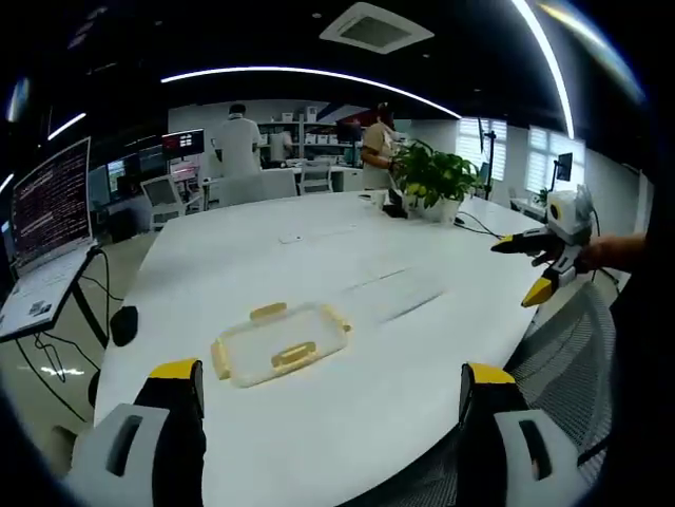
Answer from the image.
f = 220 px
[INFO] greater camera distance (the point at (x=294, y=319), the point at (x=166, y=205)): point at (x=166, y=205)
[INFO] 3D dist the point at (x=381, y=86) to the point at (x=294, y=319) (feet): 17.6
[INFO] measured depth of the point at (x=381, y=86) (feet): 12.4
